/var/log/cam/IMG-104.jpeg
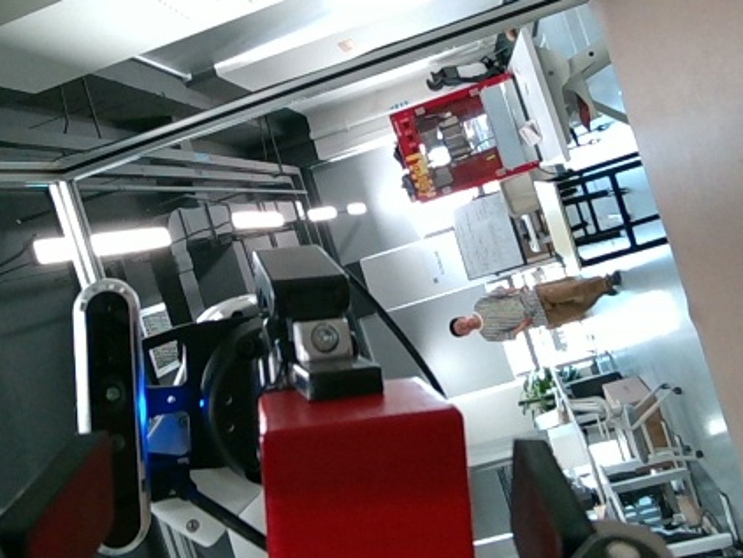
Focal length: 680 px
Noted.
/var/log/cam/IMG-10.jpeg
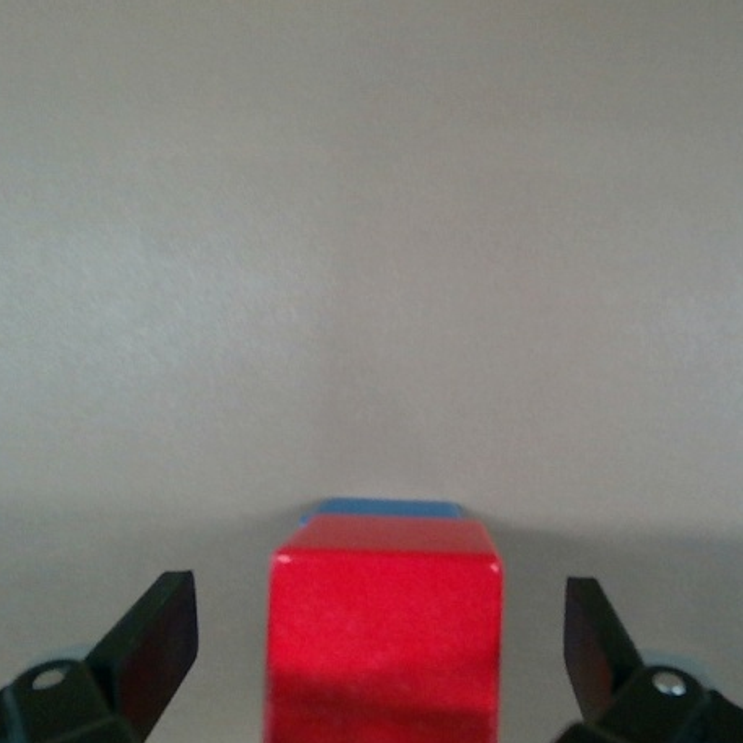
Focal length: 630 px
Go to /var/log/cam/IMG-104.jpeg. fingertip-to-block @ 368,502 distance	0.034 m.
